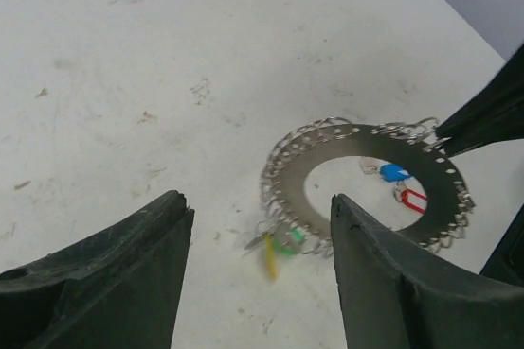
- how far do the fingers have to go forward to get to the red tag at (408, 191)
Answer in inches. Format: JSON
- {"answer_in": 7.5}
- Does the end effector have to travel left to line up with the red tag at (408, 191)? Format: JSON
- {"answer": false}
